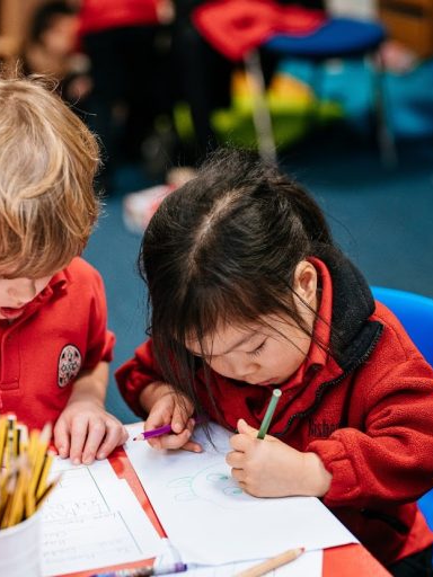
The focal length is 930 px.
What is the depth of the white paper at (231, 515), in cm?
95.1
